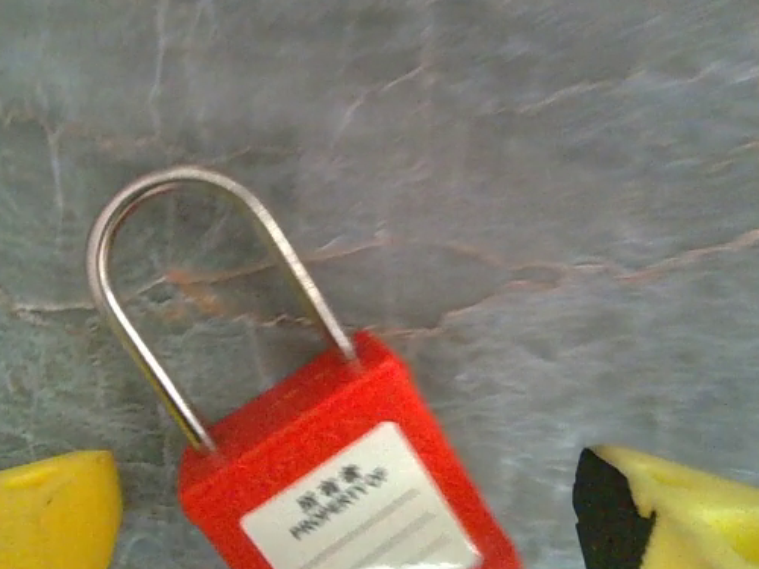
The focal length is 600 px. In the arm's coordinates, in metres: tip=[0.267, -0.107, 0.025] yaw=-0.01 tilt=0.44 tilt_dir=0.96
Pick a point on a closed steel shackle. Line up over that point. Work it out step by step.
Closed steel shackle: pixel (301, 278)
Spot straight below the gripper: (344, 480)
Gap right in the image: about -0.004 m
Gap up in the image: about 0.031 m
Image right, in the arm's axes = (cos(yaw), sin(yaw)) = (cos(-0.01), sin(-0.01)) = (1.000, -0.010)
Image up, in the arm's axes = (-sin(yaw), cos(yaw)) = (0.010, 1.000)
Move = gap right * image right + gap up * image up = -0.004 * (1.000, -0.010) + 0.031 * (0.010, 1.000) = (-0.004, 0.031) m
New position = tip + move = (0.267, -0.107) + (-0.004, 0.031) = (0.263, -0.076) m
Length of the move = sqrt((-0.004)^2 + 0.031^2) = 0.031 m
Lined up to begin with (within 0.02 m)? 0.031 >= 0.02, so no
